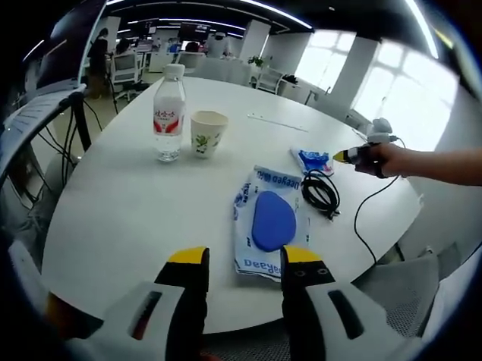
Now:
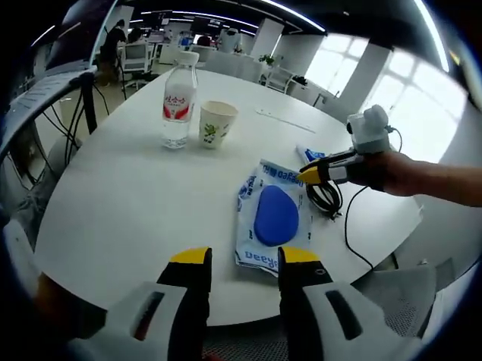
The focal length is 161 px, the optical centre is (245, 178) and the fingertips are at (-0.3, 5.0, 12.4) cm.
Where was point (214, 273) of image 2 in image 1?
[215, 282]
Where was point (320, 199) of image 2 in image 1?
[317, 200]
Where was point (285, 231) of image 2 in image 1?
[283, 236]
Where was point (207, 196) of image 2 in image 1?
[203, 207]
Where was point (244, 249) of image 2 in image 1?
[242, 257]
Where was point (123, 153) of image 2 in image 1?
[118, 169]
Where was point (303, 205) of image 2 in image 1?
[299, 207]
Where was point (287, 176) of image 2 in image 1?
[281, 180]
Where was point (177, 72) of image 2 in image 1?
[164, 85]
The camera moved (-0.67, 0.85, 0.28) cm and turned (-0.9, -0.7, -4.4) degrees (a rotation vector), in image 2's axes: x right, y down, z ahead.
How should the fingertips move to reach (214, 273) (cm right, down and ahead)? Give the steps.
In image 1: (215, 282)
Lens distortion: too large to triangulate
Estimated depth ≈ 16.1 cm
Right of the camera ≈ -3.6 cm
Down from the camera ≈ 11.1 cm
From the fingertips = (right, down, depth) − fingertips = (-3.6, 11.1, 16.1) − (-0.3, 5.0, 12.4) = (-3.3, 6.1, 3.7) cm
Between the fingers? no
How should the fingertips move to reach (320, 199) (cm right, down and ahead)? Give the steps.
In image 1: (317, 200)
Lens distortion: small
With the camera's turn undone = (317, 200) rotated by (0.9, 0.7, 4.4) degrees = (317, 203)
Disparity in y = 203 − 199 = 4 px, too small to triangulate
Estimated depth ≈ 30.1 cm
Right of the camera ≈ 15.4 cm
Down from the camera ≈ 4.3 cm
From the fingertips = (right, down, depth) − fingertips = (15.4, 4.3, 30.1) − (-0.3, 5.0, 12.4) = (15.7, -0.7, 17.7) cm
Between the fingers? no
